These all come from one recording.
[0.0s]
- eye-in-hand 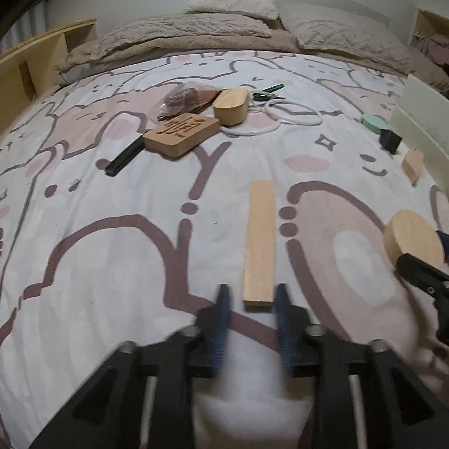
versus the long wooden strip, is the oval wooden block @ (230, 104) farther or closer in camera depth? farther
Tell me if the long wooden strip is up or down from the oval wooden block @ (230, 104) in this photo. down
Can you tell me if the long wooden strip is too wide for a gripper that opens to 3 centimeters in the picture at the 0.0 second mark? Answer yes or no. no
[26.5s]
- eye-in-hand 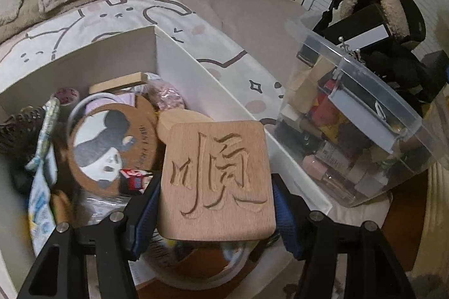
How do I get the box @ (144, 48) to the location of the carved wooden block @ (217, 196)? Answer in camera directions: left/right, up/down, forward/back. right 11 centimeters / down 15 centimeters / back 17 centimeters
